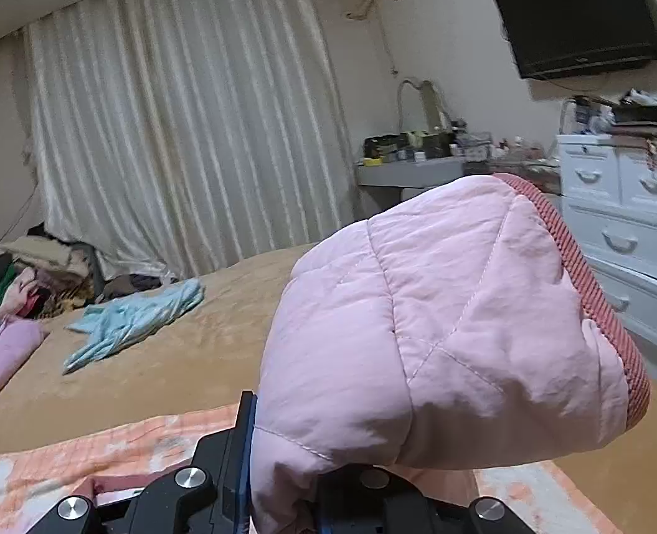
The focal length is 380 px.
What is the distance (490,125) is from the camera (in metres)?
1.901

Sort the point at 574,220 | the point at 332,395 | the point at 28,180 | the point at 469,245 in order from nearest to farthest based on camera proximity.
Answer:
the point at 332,395 → the point at 469,245 → the point at 574,220 → the point at 28,180

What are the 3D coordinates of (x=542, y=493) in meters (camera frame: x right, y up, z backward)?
(0.248, -0.237, -0.319)

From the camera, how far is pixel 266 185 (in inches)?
104.70

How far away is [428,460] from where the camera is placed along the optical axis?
0.079m

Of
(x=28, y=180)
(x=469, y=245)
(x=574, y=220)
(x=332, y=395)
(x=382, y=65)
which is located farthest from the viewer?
(x=382, y=65)

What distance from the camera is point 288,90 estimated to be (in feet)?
8.387

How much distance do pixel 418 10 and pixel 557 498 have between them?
2633mm

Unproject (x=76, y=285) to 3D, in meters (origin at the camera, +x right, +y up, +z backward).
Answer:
(-1.532, -0.080, -1.978)

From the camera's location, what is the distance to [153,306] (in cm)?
112.1

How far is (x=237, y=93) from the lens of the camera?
96.79 inches

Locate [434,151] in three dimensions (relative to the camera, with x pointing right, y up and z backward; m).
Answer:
(0.670, 0.725, -2.247)

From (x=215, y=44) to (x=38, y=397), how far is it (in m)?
2.506

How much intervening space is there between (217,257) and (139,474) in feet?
7.569

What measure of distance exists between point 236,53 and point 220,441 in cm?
286.1

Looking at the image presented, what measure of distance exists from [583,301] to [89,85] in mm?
2956

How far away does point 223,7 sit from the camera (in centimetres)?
227.1

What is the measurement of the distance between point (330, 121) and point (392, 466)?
2847 mm

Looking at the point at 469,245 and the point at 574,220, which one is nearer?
the point at 469,245

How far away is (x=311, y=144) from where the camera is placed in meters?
2.691

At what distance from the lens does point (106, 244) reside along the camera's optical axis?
2358 millimetres

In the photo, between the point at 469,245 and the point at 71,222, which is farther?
the point at 71,222

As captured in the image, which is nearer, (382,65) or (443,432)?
(443,432)
